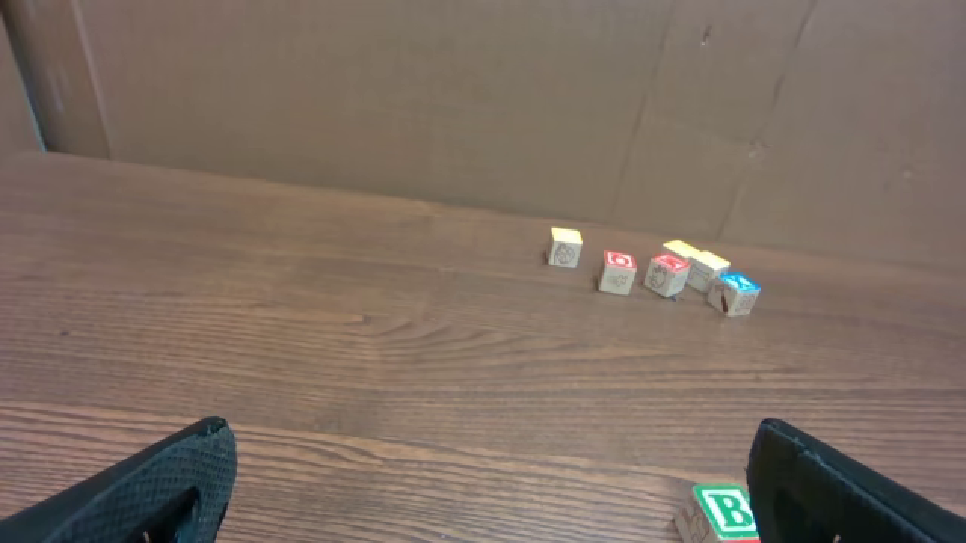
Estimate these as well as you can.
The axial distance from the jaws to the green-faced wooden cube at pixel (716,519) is 9.4 cm.
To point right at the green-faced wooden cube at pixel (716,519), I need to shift 11.6 cm right and 14.6 cm down.
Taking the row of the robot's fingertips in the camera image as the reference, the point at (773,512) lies below it.
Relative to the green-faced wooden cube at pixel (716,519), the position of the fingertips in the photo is higher.
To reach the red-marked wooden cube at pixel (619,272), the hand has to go right.
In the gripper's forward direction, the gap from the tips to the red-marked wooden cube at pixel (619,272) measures 35.3 cm.
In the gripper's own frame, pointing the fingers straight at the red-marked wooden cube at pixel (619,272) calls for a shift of 12.8 cm right and 13.4 cm down.
